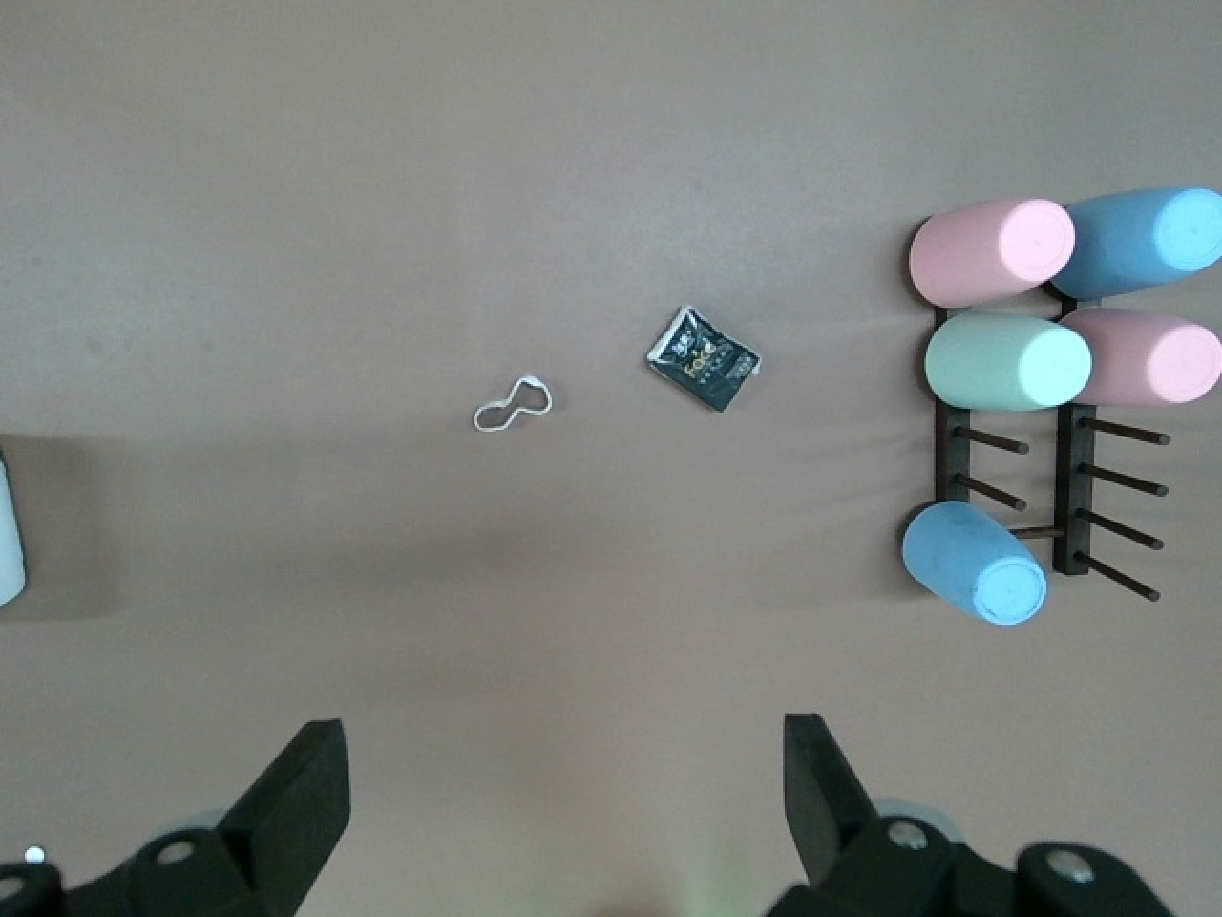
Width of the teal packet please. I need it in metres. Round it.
Looks like 0.07m.
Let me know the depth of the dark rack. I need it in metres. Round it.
About 0.62m.
